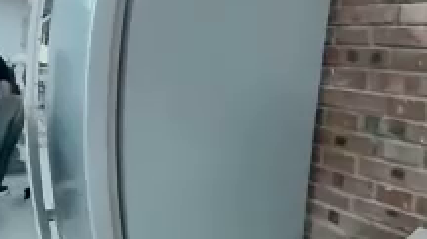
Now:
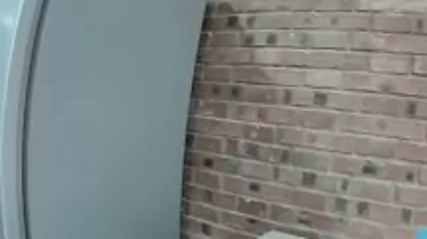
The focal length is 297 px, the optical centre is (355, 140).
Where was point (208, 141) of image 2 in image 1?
[341, 116]
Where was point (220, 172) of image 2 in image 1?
[355, 154]
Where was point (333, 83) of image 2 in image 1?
out of view
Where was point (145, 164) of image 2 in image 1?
[272, 143]
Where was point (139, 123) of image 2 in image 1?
[266, 93]
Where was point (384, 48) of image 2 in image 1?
out of view
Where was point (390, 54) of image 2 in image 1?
out of view
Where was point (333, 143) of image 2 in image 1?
out of view
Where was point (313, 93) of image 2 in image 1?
out of view
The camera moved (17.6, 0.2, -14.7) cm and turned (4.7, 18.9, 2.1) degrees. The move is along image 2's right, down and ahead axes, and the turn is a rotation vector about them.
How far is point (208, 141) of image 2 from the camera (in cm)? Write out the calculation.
In image 1: (341, 116)
Lens distortion: too large to triangulate
Estimated depth: about 90.9 cm
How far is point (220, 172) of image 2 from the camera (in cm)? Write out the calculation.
In image 1: (355, 154)
Lens distortion: too large to triangulate
Estimated depth: about 89.9 cm
